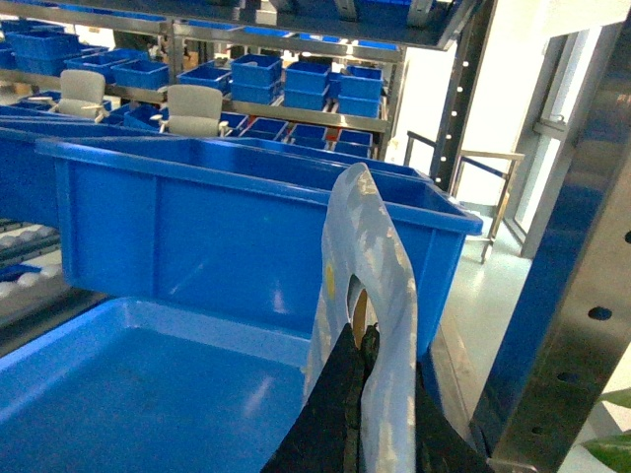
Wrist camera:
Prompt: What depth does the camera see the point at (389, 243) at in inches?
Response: 3.4 in.

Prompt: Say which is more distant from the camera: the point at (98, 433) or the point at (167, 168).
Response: The point at (167, 168).

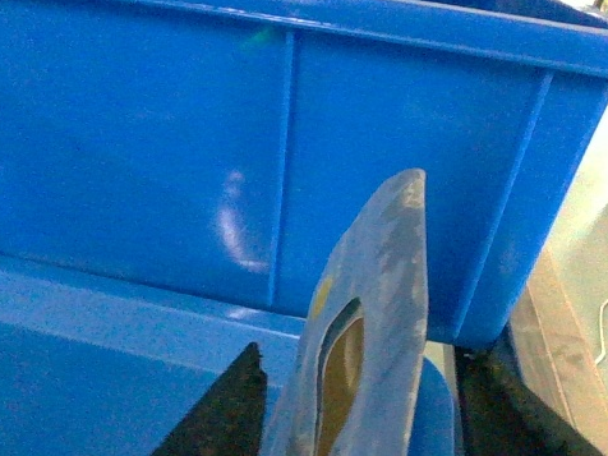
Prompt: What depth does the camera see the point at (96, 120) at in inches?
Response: 9.2 in.

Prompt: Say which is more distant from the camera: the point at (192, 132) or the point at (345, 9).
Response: The point at (192, 132).

